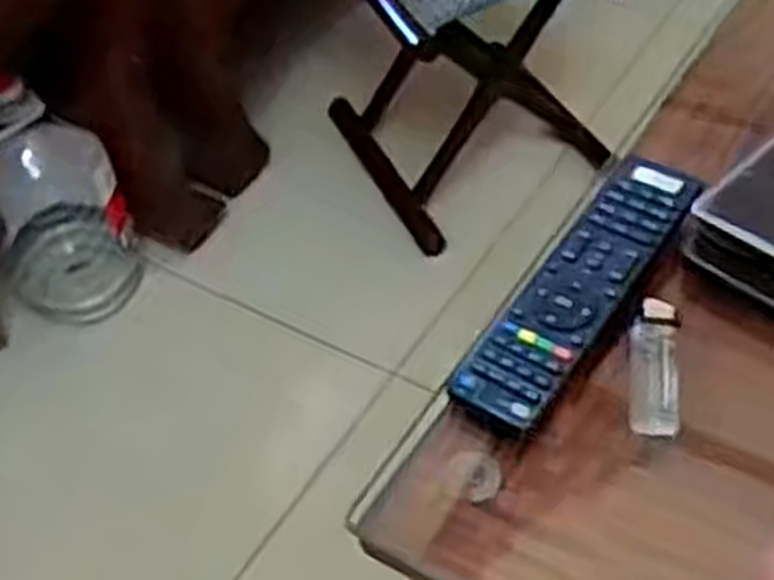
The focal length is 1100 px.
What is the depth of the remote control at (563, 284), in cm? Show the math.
Opposite edges: (677, 170), (481, 420)
True size across the line of sight ≈ 15.5 cm
Apparent size = √((677 − 481)² + (420 − 170)²) = 318 px
Depth = focal length × true size ÷ apparent size = 1100 × 15.5 ÷ 318 = 53.6 cm
